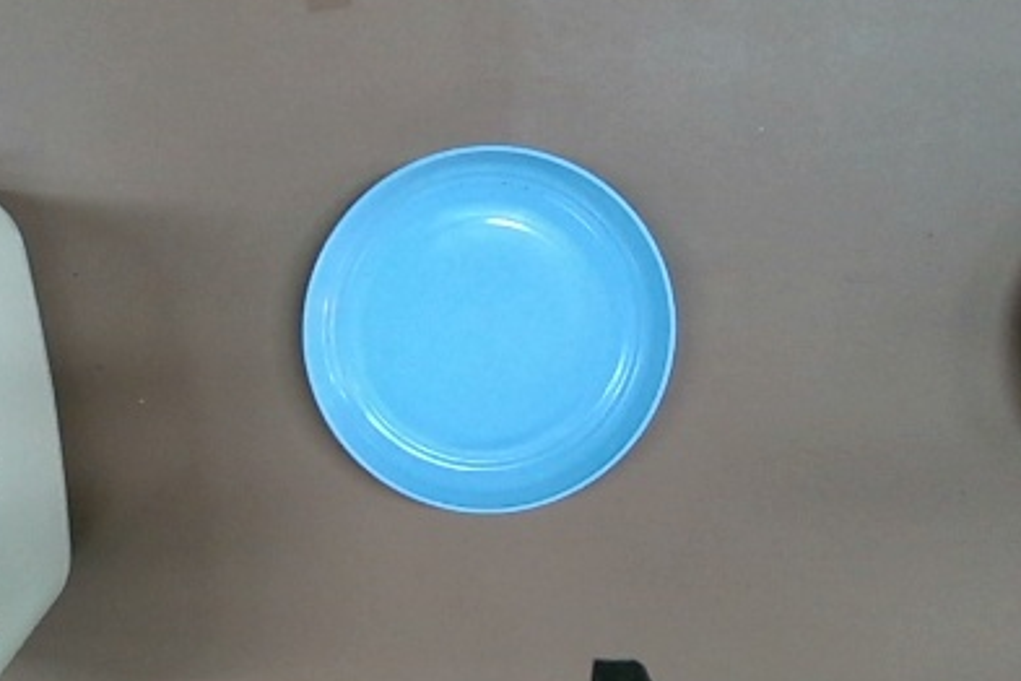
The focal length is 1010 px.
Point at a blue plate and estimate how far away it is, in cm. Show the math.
Location: (492, 292)
Endpoints: (305, 328), (674, 328)
Size in pixels = 674 - 305 = 369 px
Actual size ≈ 19.7 cm
Distance = focal length × actual size / size in pixels = 1010 × 19.7 / 369 = 53.9 cm
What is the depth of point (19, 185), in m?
0.549
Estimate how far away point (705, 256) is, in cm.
55.3
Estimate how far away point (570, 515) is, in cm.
57.2
